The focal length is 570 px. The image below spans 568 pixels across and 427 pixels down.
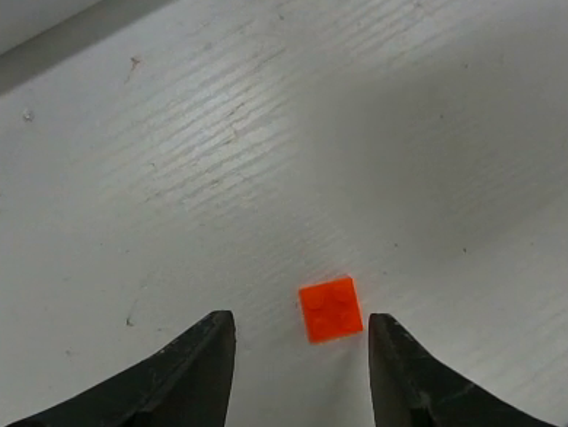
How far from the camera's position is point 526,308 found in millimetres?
167

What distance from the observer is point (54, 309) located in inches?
6.37

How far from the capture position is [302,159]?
0.169 m

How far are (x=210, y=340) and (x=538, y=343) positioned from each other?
4.13 inches

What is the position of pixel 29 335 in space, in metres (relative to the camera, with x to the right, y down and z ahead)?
(-0.070, 0.034, 0.161)

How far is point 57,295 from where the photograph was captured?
0.532ft

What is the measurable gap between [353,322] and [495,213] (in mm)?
55

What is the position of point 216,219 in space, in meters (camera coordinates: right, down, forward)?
(-0.019, 0.002, 0.166)

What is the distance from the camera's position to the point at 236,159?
6.61 inches

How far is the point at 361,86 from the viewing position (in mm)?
171

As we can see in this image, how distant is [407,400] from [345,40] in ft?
0.389

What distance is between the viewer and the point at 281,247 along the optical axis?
166mm

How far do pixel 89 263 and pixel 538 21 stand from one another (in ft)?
0.501

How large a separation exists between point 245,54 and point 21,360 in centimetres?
10.7

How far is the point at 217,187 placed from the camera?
0.548ft

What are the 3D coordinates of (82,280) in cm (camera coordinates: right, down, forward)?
(-5.6, 1.9, 16.3)

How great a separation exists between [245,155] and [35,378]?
85mm

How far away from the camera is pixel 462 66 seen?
0.569 ft
